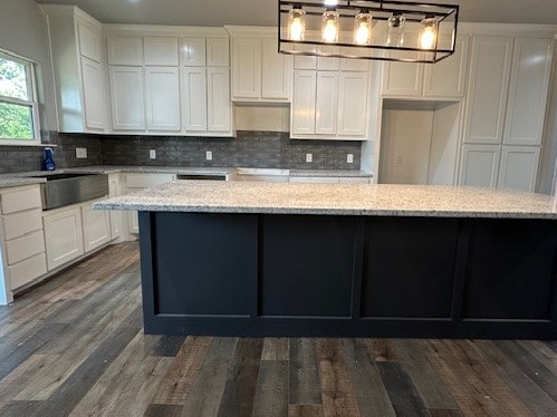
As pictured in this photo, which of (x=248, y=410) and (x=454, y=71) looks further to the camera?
(x=454, y=71)

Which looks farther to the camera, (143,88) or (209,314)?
(143,88)

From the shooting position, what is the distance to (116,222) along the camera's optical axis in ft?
12.4

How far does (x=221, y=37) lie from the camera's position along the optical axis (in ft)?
12.4

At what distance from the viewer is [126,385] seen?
1628 millimetres

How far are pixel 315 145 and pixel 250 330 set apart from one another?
2.94m

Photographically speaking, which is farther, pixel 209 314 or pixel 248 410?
pixel 209 314

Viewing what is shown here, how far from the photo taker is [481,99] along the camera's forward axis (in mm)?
3432

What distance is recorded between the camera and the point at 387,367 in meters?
1.73

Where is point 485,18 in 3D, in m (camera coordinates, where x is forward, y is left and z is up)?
(3.15, -2.32, 2.14)

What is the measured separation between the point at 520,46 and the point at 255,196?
382cm

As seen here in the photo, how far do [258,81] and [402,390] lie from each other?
3557 millimetres

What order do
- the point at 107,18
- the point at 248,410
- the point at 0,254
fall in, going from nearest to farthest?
the point at 248,410, the point at 0,254, the point at 107,18

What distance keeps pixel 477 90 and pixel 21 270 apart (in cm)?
486

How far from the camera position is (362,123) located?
3.89m

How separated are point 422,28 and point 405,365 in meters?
2.00

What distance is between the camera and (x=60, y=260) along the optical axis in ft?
9.61

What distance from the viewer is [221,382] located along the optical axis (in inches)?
64.4

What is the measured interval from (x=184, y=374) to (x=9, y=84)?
3.37m

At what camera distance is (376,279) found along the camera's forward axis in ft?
6.28

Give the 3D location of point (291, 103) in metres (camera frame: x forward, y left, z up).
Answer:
(3.88, -0.18, 1.39)

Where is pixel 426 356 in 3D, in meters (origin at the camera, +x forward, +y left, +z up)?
(1.82, -0.89, -0.87)

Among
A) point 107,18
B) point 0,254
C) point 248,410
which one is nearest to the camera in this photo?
point 248,410
